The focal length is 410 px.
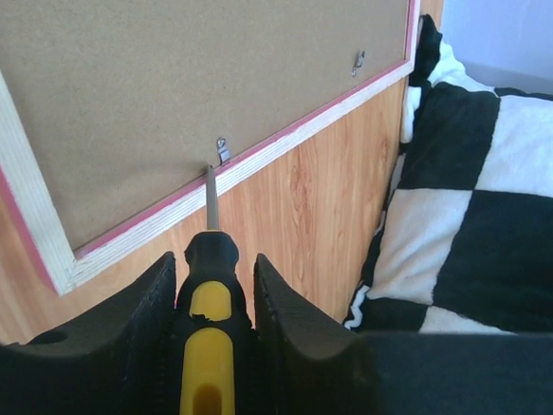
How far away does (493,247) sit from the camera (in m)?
0.464

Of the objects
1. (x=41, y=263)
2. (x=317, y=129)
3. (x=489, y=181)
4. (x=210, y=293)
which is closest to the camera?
(x=210, y=293)

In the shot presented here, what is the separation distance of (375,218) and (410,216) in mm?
52

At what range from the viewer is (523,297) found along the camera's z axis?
0.446 meters

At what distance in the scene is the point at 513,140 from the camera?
18.82 inches

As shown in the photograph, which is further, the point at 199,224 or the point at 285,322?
the point at 199,224

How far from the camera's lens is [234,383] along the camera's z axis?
0.092 meters

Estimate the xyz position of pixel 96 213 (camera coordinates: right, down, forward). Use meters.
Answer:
(-0.096, 0.003, 0.208)

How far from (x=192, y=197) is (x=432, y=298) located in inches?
13.70

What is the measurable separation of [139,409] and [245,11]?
9.26 inches

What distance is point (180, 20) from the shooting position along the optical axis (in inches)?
8.42

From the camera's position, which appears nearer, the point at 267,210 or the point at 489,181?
the point at 267,210

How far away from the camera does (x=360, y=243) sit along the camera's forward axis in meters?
0.543

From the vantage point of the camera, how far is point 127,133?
20.8cm

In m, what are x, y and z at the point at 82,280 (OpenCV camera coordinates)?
(-0.102, 0.039, 0.205)

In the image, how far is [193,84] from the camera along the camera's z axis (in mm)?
233

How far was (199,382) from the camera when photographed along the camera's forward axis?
89 millimetres

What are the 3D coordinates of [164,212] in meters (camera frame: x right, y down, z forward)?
(-0.067, 0.003, 0.239)

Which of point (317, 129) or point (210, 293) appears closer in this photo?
point (210, 293)

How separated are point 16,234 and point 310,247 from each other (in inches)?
11.77

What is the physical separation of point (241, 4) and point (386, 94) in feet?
0.909

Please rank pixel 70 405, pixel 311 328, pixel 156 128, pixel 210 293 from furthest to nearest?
pixel 156 128 → pixel 210 293 → pixel 311 328 → pixel 70 405

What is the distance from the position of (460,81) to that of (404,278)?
0.268 meters
